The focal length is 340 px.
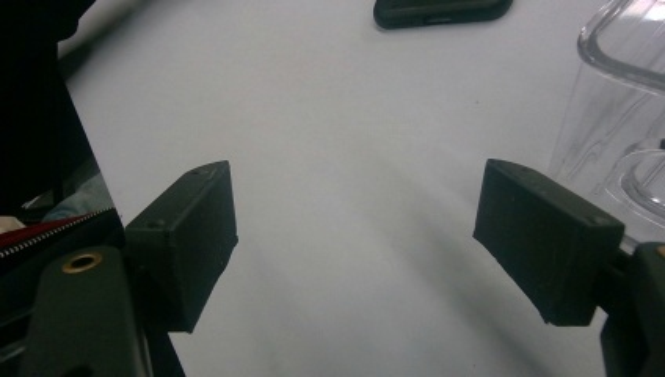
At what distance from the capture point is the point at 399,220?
15.1 cm

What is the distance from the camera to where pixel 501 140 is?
15.0 cm

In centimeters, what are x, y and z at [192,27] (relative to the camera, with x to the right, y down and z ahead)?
(-12.4, -14.2, 30.0)

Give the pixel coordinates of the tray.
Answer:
(618, 101)

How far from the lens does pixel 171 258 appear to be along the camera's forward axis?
0.068 meters

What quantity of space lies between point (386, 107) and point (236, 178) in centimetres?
9.5

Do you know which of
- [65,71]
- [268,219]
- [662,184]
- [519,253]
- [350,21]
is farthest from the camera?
[65,71]

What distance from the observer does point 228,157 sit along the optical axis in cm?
21.0

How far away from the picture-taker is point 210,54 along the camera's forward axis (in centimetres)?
26.9

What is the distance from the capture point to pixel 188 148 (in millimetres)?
228

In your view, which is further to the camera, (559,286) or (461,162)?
(461,162)

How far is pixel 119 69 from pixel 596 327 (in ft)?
1.251

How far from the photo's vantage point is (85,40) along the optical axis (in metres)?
0.377

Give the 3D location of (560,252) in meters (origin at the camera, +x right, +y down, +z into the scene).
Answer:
(0.049, 0.014, 0.072)

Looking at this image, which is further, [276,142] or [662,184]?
[276,142]

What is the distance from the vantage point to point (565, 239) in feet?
0.232

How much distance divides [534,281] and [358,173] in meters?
0.100

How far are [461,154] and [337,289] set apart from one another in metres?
0.082
